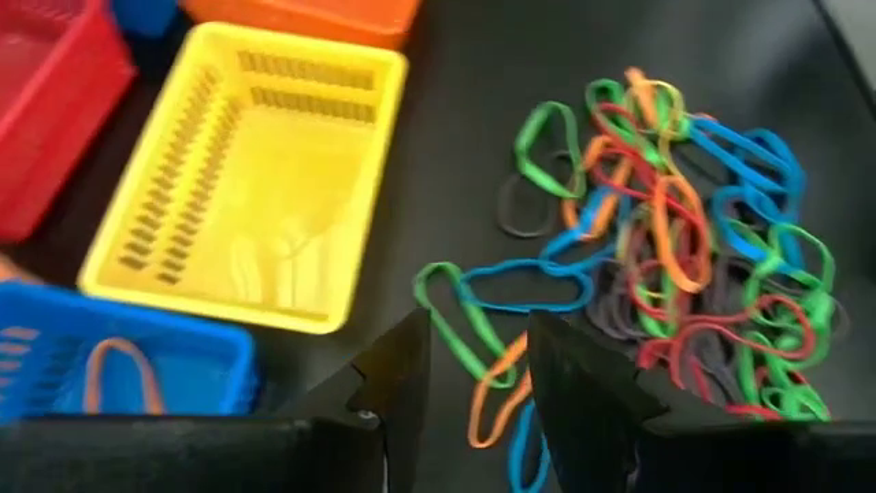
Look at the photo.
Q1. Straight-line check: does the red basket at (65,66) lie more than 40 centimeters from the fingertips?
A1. No.

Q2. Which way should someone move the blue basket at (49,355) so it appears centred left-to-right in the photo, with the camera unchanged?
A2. Right.

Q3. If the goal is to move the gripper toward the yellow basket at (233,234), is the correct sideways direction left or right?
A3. Left.

